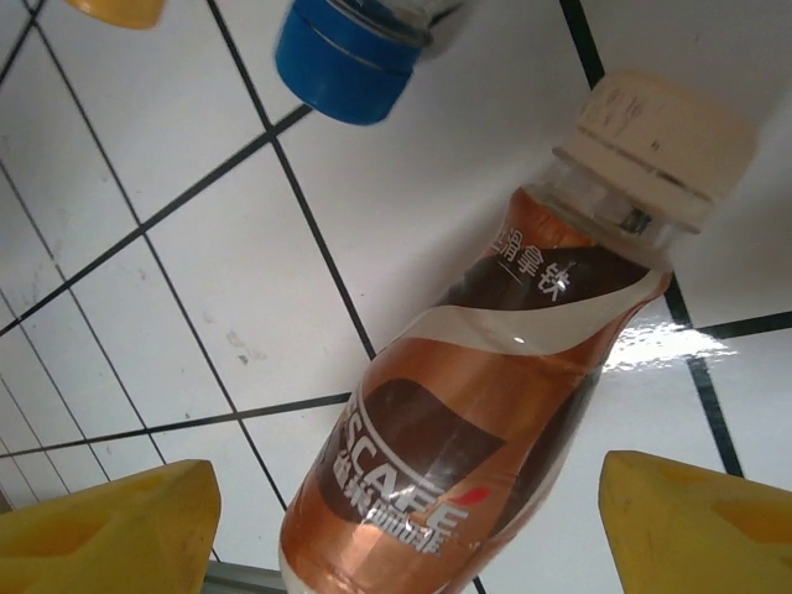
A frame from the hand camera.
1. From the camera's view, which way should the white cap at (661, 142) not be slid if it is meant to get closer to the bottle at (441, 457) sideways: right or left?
right
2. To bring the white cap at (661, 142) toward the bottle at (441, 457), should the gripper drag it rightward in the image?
no
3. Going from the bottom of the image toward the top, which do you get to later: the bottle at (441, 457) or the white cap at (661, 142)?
the white cap
